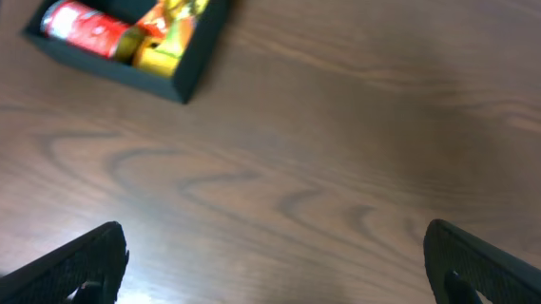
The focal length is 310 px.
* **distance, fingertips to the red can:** 41.5 centimetres
